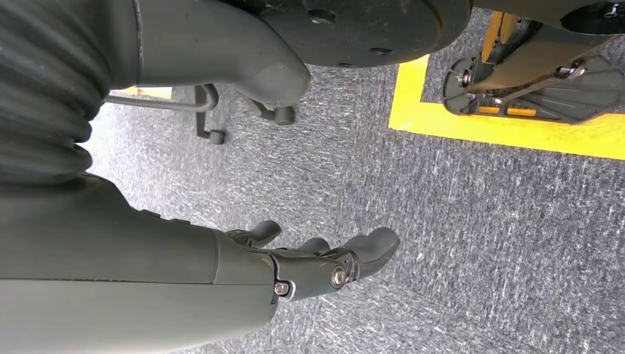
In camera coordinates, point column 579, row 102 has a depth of 45 cm.
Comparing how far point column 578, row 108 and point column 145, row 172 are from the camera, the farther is point column 145, row 172.
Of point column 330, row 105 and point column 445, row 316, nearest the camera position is point column 445, row 316.
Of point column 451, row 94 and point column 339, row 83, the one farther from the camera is point column 339, row 83.
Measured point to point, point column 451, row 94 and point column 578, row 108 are 18 cm apart.
